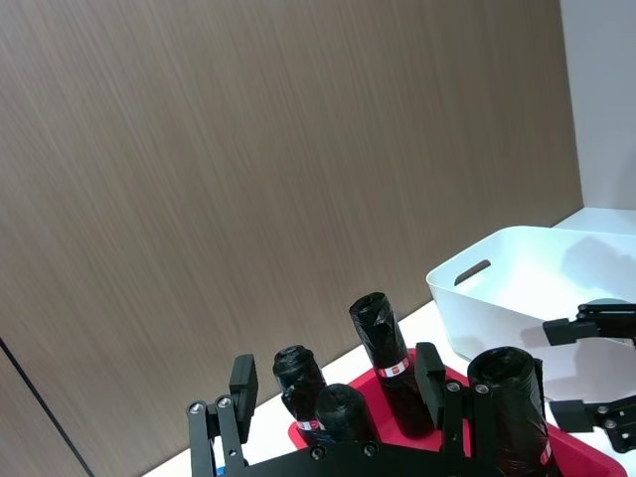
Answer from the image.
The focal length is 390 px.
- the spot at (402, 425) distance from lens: 42.4 cm
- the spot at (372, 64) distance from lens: 57.5 cm
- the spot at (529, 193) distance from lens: 75.0 cm
